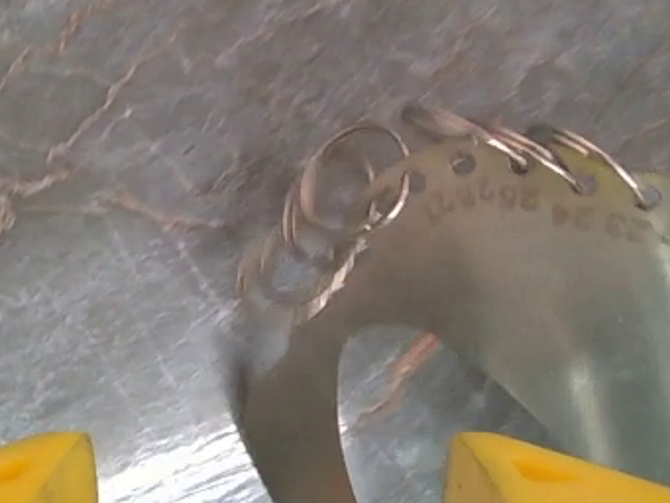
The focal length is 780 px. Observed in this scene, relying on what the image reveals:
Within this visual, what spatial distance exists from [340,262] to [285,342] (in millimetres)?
23

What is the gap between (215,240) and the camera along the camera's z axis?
0.551 feet

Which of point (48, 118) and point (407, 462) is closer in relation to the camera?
point (48, 118)

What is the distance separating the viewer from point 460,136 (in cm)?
20.2

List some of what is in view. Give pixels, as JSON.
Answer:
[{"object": "keyring", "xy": [566, 299]}]

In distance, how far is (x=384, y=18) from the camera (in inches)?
7.27

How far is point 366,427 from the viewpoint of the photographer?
195 mm

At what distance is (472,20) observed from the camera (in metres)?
0.199

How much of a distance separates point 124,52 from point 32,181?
0.106 ft

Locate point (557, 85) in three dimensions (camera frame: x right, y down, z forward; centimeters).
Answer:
(6.1, -4.6, 21.7)

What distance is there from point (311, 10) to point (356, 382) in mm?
89

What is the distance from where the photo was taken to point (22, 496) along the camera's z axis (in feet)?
0.240

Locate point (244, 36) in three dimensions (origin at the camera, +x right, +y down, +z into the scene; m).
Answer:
(-0.020, -0.047, 0.166)

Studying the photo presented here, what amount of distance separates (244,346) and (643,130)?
0.141 metres

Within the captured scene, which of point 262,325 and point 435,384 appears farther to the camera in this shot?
point 435,384

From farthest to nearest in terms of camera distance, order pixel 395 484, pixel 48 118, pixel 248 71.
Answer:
1. pixel 395 484
2. pixel 248 71
3. pixel 48 118

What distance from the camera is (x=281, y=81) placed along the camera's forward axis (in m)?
0.172

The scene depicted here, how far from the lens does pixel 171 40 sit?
0.157m
